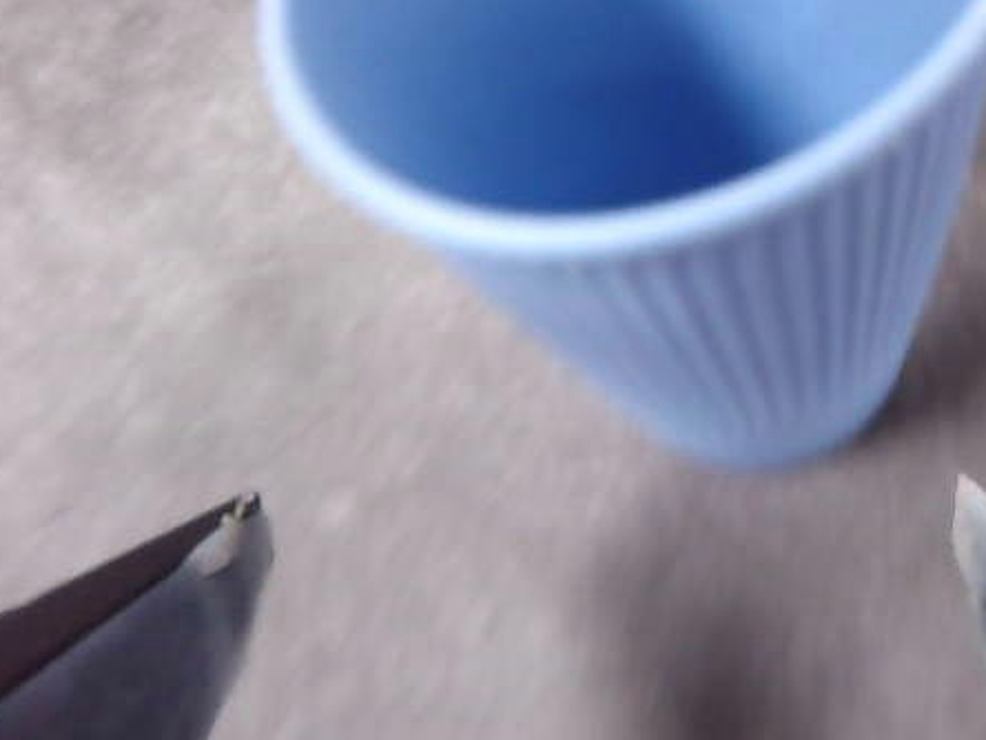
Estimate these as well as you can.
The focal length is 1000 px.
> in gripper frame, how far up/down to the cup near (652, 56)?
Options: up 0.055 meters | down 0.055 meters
up 0.055 meters
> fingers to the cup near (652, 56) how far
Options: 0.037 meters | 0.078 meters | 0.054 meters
0.078 meters
